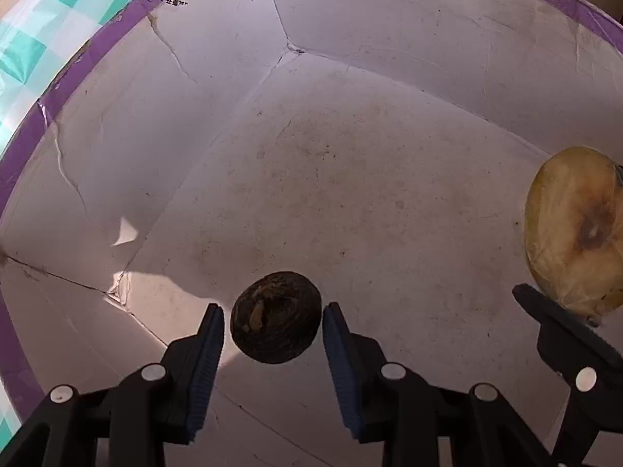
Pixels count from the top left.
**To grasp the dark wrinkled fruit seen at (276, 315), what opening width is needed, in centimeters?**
around 3.9 centimeters

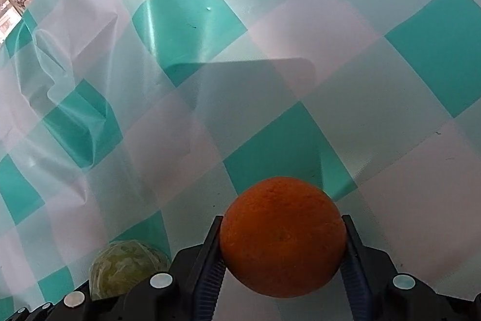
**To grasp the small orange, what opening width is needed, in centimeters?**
around 4.3 centimeters

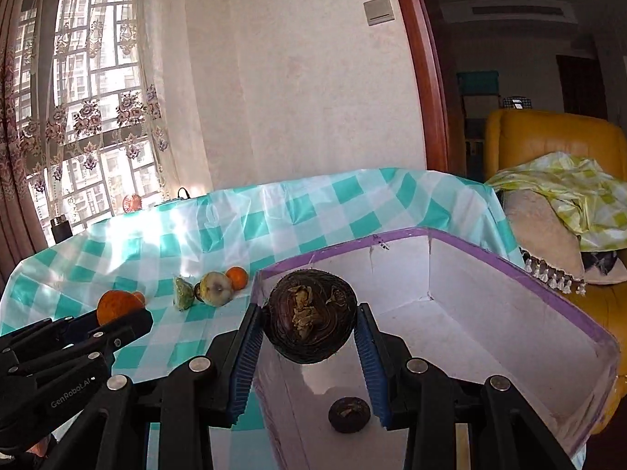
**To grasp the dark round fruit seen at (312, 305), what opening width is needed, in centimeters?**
around 3.7 centimeters

